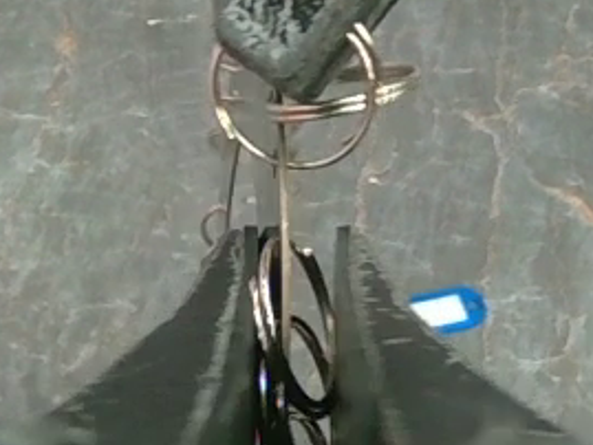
In three-dimensional space, how far apart are the point at <228, 443> and the point at <84, 342>? Give it in centimetres. Format: JSON
=> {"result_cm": 41.8}
Is the distance from the camera to the point at <228, 443> greater than the distance to the point at <36, 272>? Format: JSON
=> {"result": false}
The point at <556, 34>: how much farther than the point at <408, 239>? Give it in centimetres. Format: JSON
=> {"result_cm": 7.9}
